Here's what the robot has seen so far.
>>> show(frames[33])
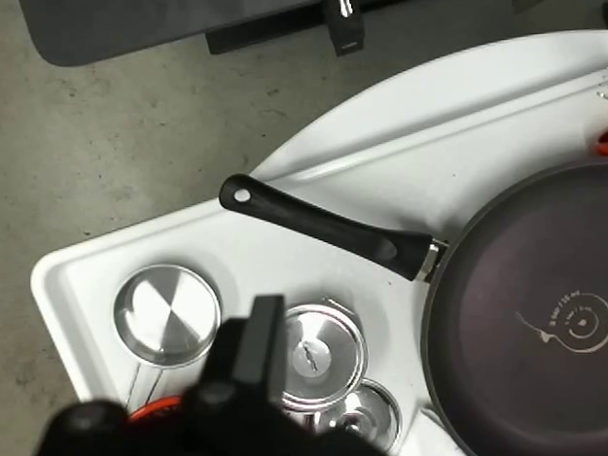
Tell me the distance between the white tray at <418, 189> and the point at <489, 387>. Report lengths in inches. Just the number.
7.7

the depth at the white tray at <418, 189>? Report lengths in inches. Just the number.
25.0

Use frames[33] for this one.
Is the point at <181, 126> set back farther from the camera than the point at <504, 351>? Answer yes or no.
yes

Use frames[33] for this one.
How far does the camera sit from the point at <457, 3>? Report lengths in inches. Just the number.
53.5

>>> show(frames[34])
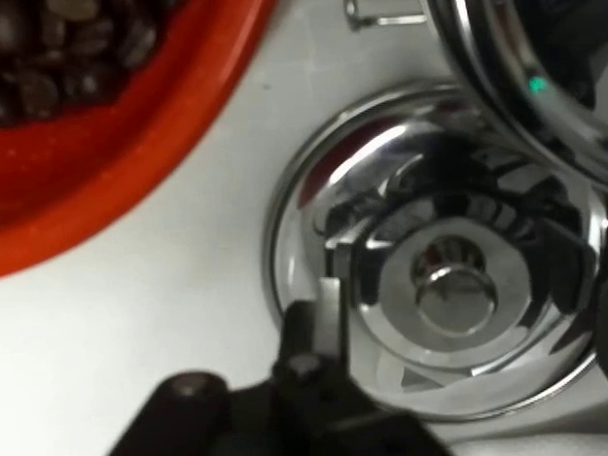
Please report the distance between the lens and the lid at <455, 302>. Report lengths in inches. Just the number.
6.3

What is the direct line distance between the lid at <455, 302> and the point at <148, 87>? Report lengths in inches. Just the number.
3.2

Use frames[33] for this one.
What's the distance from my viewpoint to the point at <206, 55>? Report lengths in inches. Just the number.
55.7

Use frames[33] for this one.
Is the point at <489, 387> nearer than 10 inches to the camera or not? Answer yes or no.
no

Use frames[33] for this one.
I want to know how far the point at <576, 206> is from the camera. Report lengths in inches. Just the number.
24.3

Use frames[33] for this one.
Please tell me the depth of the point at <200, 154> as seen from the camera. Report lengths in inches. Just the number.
56.7

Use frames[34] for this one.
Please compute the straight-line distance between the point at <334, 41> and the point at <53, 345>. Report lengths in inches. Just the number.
4.3

